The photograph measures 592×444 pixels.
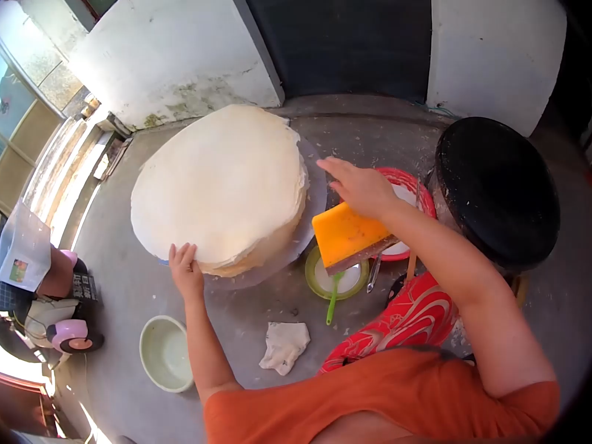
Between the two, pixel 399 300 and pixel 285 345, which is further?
pixel 285 345

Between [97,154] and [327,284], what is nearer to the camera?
[327,284]

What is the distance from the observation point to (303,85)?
1197 mm

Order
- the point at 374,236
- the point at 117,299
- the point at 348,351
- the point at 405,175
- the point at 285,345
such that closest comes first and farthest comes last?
1. the point at 374,236
2. the point at 348,351
3. the point at 285,345
4. the point at 405,175
5. the point at 117,299

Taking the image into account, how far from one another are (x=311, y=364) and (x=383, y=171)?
798 mm

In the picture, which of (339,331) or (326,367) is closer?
(326,367)

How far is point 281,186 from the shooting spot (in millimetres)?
549

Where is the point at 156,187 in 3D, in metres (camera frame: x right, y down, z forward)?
(-0.400, -0.095, 0.559)

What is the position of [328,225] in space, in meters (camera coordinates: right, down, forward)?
(0.059, 0.006, 0.419)

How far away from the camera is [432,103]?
0.993 meters

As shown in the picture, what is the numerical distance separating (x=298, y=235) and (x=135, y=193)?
0.514 metres

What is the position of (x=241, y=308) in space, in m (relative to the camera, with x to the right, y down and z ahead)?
(-0.222, 0.362, 0.878)

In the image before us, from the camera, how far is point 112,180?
1.592 metres

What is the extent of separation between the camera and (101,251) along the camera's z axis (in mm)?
1244

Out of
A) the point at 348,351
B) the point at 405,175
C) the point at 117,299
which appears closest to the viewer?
the point at 348,351

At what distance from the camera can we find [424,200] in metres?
0.791

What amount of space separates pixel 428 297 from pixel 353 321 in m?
0.454

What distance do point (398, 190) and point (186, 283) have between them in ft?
2.851

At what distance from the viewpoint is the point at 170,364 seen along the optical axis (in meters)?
0.742

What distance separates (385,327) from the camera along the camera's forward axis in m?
0.421

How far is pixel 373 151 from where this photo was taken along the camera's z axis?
1.047 meters

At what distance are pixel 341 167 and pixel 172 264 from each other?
16.03 inches

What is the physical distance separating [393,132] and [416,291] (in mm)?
946
